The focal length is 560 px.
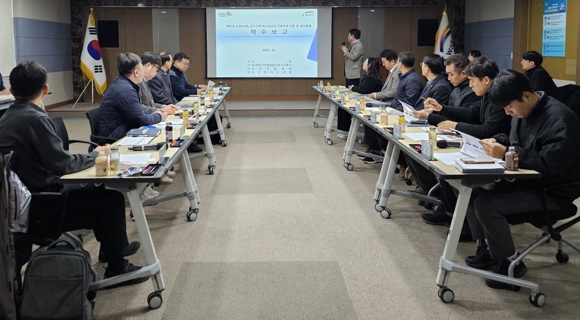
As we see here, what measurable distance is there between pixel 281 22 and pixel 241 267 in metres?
9.67

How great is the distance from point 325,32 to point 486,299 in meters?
10.0

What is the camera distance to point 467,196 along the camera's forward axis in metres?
2.78

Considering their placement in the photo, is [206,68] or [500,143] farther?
[206,68]

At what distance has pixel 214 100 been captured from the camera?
6988 mm

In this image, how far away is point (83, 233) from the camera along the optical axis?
12.6 ft

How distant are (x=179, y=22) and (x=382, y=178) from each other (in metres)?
8.87

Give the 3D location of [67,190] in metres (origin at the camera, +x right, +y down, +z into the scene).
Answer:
(-1.11, 0.15, 2.79)

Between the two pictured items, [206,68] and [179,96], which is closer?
[179,96]

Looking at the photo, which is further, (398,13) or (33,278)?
(398,13)

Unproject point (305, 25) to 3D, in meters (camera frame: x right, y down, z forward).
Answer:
(0.34, -2.92, 12.22)

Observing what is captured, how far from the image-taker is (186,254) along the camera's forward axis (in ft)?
11.4

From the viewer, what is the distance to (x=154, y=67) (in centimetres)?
545

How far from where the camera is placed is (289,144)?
7472 millimetres

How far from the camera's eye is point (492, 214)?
2.77m

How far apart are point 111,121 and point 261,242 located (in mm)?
1605

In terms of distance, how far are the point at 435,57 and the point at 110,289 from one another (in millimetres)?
3342

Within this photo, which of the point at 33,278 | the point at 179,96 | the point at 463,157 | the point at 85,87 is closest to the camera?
the point at 33,278

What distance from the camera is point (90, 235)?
3.80 metres

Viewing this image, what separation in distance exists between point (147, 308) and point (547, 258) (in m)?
2.30

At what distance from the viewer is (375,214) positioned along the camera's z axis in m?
4.30

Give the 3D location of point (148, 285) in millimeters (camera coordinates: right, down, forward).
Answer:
(-750, 667, 2996)

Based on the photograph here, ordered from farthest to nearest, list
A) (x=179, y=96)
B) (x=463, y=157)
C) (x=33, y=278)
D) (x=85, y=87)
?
(x=85, y=87) → (x=179, y=96) → (x=463, y=157) → (x=33, y=278)
